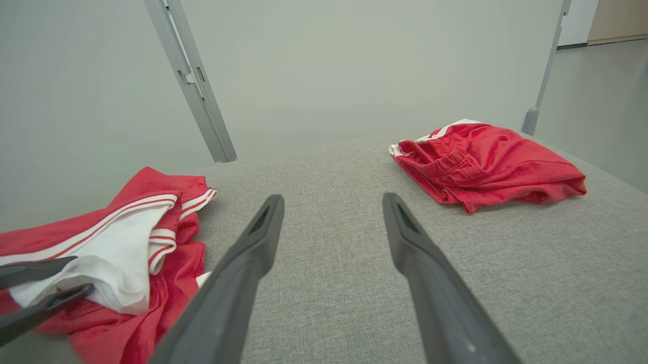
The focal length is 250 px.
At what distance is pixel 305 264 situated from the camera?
0.222m

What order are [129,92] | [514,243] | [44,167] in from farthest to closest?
[44,167] > [129,92] > [514,243]

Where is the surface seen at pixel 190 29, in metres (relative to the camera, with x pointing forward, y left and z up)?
(0.585, 0.320, 0.365)

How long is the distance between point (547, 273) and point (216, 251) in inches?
11.36

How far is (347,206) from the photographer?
281 millimetres

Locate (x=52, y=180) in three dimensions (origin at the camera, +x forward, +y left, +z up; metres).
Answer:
(0.740, 0.848, 0.003)

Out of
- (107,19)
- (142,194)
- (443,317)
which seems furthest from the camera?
(107,19)

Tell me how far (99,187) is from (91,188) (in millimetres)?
25

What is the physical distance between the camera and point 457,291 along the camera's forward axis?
6.4cm

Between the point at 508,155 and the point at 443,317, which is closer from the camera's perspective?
the point at 443,317

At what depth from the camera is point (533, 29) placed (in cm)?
66.0

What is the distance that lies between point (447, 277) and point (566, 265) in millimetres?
205

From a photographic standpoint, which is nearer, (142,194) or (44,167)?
(142,194)

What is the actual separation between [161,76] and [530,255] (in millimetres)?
801

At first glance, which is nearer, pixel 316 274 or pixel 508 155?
pixel 316 274

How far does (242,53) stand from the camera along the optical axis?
0.622 metres

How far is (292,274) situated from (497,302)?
15.8 centimetres

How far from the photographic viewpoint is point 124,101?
0.651m

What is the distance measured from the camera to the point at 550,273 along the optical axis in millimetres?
187

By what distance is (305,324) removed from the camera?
0.181 meters

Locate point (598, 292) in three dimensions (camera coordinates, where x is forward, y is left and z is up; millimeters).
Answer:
(170, -201, -81)

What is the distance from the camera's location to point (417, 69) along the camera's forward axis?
0.686m

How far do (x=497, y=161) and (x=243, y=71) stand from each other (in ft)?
2.010
